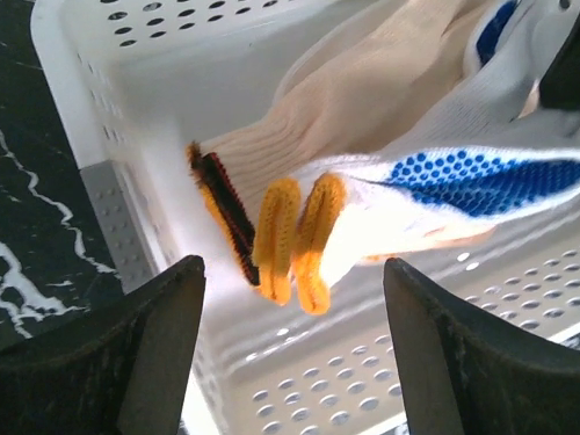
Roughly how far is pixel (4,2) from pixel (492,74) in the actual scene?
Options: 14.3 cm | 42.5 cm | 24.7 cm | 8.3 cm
24.7 cm
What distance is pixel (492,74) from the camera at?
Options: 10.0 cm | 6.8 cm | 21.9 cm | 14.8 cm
21.9 cm
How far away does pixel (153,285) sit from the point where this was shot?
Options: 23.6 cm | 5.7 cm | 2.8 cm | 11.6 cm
11.6 cm
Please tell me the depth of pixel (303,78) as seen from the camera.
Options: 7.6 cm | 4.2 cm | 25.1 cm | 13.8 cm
25.1 cm
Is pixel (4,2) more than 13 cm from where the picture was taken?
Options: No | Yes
Yes
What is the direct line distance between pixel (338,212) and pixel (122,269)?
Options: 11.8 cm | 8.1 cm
8.1 cm
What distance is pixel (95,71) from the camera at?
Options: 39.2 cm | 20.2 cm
20.2 cm
